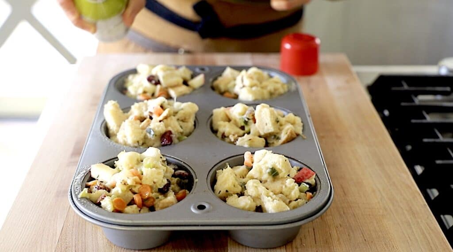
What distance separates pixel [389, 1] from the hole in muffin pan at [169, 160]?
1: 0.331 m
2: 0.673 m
2
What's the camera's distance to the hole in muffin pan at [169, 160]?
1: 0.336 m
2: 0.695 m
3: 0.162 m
2
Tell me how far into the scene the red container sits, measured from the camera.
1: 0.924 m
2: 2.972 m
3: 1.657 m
1
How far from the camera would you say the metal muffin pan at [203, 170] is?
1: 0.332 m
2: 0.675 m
2
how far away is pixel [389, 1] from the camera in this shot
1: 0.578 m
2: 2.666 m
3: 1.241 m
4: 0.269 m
3
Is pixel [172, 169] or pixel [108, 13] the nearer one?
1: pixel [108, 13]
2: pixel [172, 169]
2
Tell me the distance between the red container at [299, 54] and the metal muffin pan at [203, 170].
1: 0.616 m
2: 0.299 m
2
